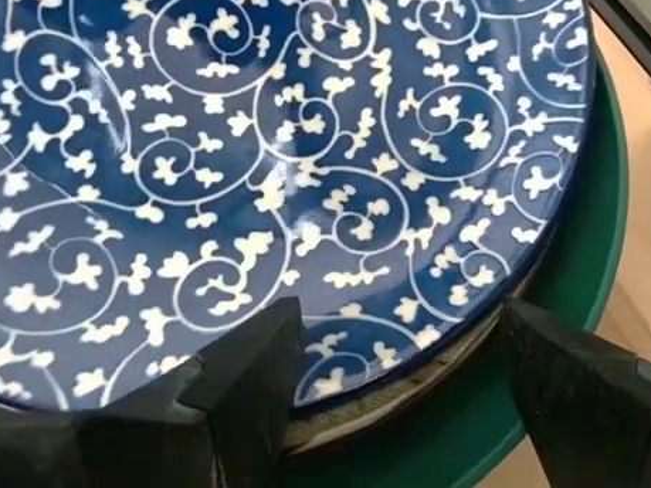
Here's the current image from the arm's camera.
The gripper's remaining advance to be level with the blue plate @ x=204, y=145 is 3 centimeters.
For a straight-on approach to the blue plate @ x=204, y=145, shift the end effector 5 centimeters to the left and 4 centimeters up.
